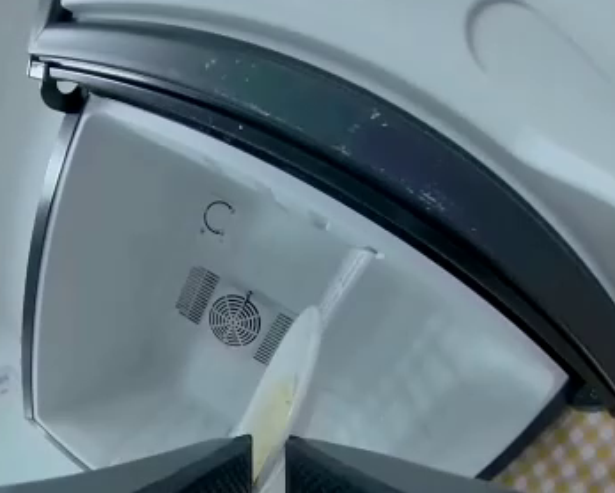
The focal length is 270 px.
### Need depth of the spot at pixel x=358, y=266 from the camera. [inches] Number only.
7.8

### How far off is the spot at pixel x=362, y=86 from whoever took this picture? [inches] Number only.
3.6

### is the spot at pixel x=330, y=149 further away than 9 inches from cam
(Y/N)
N.

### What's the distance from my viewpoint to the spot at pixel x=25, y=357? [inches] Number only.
7.1

